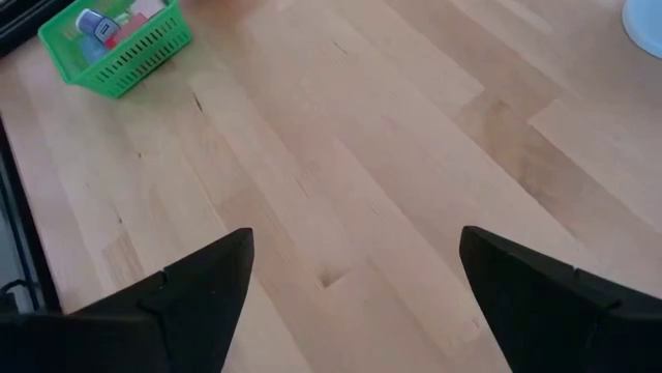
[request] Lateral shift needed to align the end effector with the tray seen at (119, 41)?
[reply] For the tray seen at (119, 41): 24.9 centimetres left.
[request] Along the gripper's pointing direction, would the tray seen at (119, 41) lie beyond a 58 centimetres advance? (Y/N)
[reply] N
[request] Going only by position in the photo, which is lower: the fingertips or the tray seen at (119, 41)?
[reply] The fingertips are lower in the photo.
